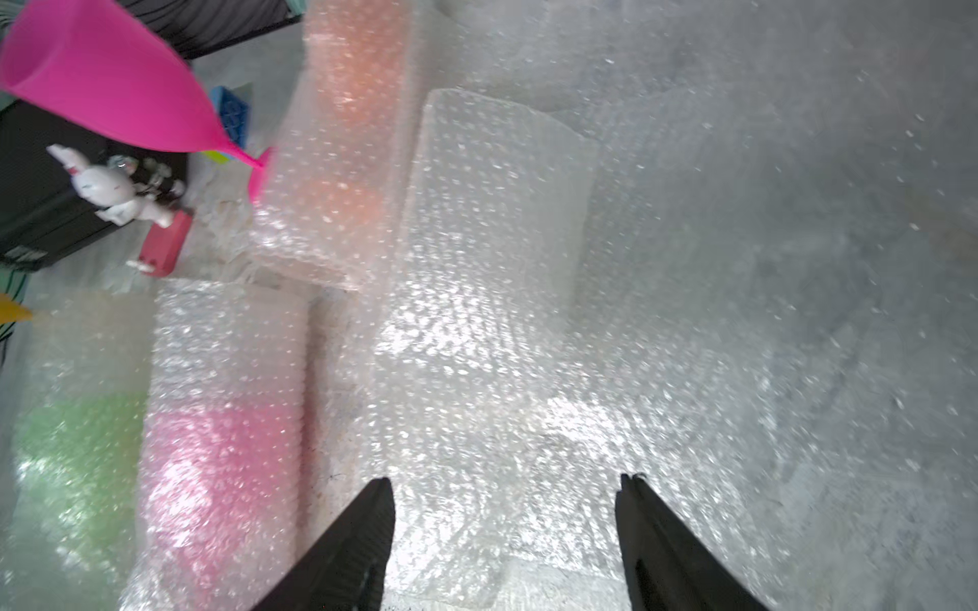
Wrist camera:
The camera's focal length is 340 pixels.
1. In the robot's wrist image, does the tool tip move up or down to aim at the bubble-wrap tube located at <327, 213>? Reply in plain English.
Go up to aim at the bubble-wrap tube located at <327, 213>.
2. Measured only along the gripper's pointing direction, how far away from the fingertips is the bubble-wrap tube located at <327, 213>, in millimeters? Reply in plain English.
170 millimetres from the fingertips.
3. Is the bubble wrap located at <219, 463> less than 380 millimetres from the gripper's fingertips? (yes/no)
yes
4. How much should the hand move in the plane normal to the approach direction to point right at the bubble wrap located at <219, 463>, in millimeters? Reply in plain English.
To center the bubble wrap located at <219, 463> on the tool axis, the gripper moves 187 millimetres to the left and 106 millimetres down.
